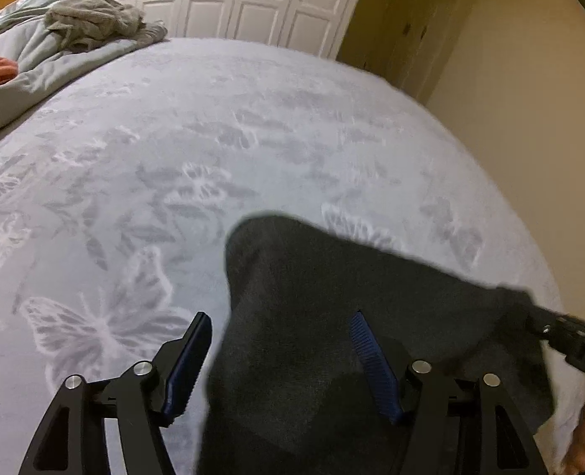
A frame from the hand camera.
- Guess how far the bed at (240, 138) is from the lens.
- Around 318 millimetres
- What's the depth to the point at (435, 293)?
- Around 215 millimetres
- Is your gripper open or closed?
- It is open.
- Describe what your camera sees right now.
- A crumpled dark grey piece of fabric lies on what looks like a bed with a light grey patterned cover, with black gripper parts visible along the bottom and right edges.
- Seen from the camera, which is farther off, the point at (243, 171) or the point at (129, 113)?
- The point at (129, 113)
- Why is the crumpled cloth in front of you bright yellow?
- It isn't yellow; the crumpled cloth is dark grey.
